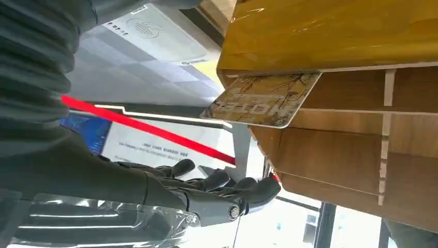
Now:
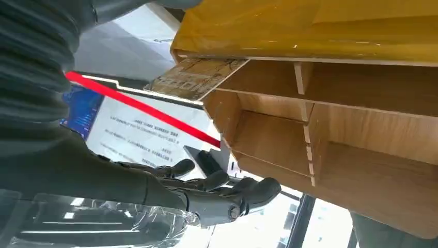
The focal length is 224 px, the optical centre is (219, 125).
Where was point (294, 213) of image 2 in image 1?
[314, 224]
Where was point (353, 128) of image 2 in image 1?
[423, 137]
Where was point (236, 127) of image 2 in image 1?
[279, 146]
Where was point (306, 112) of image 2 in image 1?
[389, 125]
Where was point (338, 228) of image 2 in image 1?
[364, 237]
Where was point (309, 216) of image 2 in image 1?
[331, 226]
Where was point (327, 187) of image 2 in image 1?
[396, 205]
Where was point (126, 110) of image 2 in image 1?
[134, 134]
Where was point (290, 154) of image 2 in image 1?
[349, 171]
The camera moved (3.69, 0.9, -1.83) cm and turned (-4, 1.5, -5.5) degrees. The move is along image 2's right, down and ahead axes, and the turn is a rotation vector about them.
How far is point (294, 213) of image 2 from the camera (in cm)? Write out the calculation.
Match in image 1: (314, 224)
Lens distortion: small
With the camera's turn undone = (314, 224) rotated by (4, -1.5, 5.5) degrees = (296, 213)
Shift in x = 296 - 294 = 2 px, too small to triangulate
Estimated depth ≈ 308.6 cm
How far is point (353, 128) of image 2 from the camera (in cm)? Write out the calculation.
Match in image 1: (423, 137)
Lens distortion: small
With the camera's turn undone = (423, 137) rotated by (4, -1.5, 5.5) degrees = (410, 140)
Shift in x = 410 - 353 = 57 px
Pixels from centre = 410 - 219 = 191 px
Depth = (focal length × move right - pixels from centre × move ahead) / shift = (224 × 3.69 - 191 × (-1.83)) / 57 = (826.56 - (-349.53)) / 57 = 1176.09 / 57 = 20.6 cm
